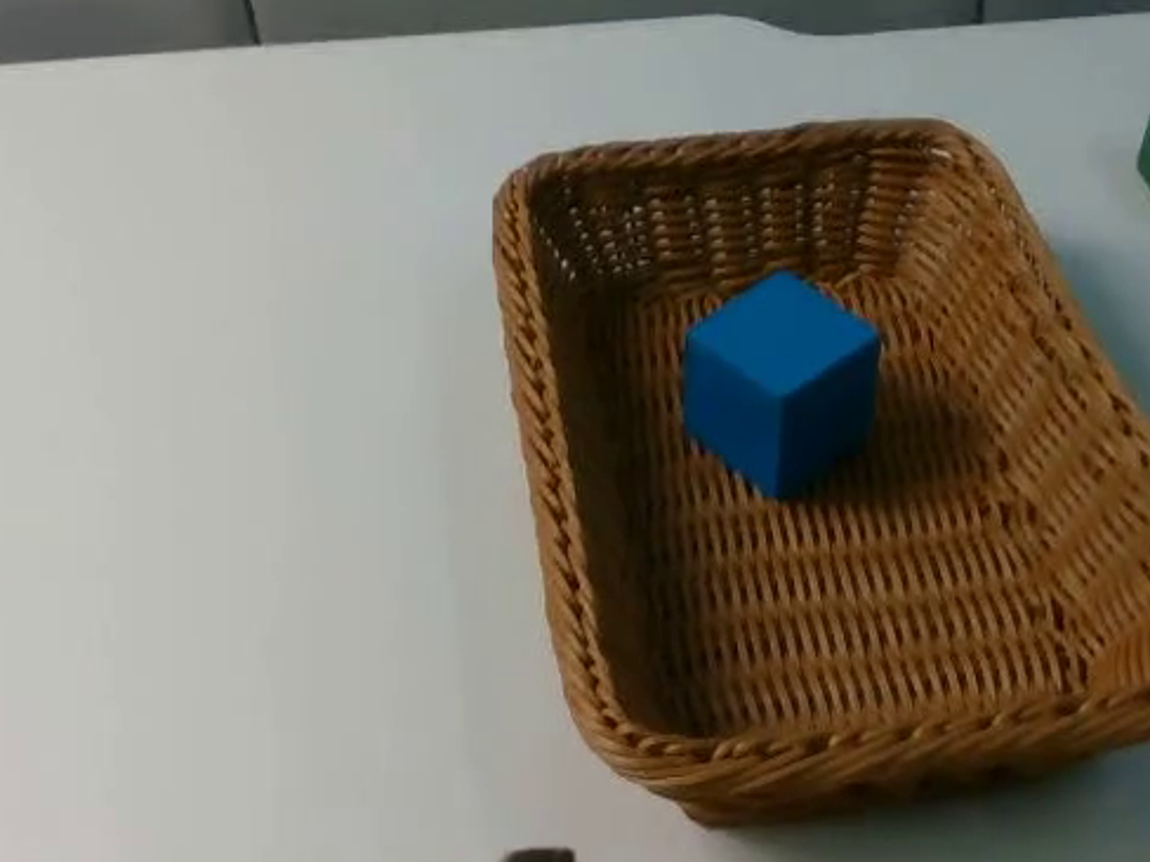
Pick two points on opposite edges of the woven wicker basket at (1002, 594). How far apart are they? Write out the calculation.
Physical size ≈ 19.7 cm
Edge pixels: (536, 510), (1132, 401)
Size in the image = √((1132 − 536)² + (510 − 401)²) = 606 px
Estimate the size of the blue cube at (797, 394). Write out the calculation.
Physical size ≈ 7.5 cm
Edge pixels: (702, 323), (861, 441)
Size in the image = √((861 − 702)² + (441 − 323)²) = 198 px
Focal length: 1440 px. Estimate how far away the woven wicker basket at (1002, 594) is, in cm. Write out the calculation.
Distance from the camera = focal length × physical size ÷ size in the image = 1440 × 19.7 ÷ 606 = 46.8 cm
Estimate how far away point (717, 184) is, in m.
0.583
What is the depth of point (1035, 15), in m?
0.833
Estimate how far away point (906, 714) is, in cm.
46.8
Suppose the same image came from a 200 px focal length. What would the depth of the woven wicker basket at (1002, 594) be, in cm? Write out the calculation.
Distance from the camera = focal length × physical size ÷ size in the image = 200 × 19.7 ÷ 606 = 6.5 cm
